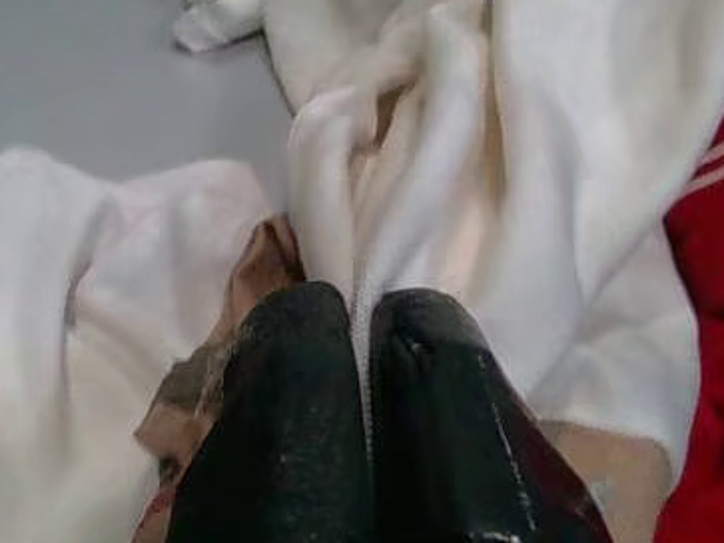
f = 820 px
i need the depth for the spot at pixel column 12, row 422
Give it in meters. about 0.165 metres
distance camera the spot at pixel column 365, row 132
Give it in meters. about 0.174 metres
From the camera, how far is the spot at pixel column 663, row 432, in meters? about 0.138 metres
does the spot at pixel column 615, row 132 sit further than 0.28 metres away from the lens no
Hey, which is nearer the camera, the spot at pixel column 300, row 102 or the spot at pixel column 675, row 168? the spot at pixel column 675, row 168
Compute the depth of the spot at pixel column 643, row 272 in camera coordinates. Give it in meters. about 0.171 metres
